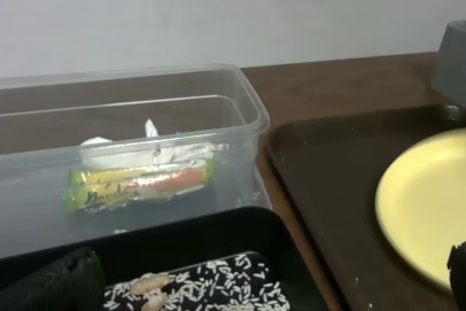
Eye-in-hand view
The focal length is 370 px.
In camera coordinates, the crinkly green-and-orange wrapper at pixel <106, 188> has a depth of 10.2 inches.
